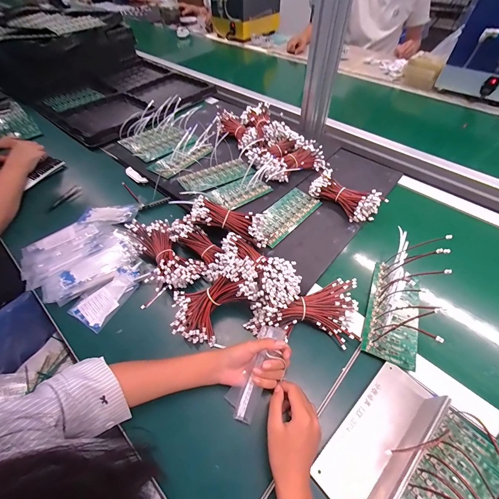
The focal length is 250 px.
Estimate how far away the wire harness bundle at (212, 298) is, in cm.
44.0
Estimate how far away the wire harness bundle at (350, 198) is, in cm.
61.4
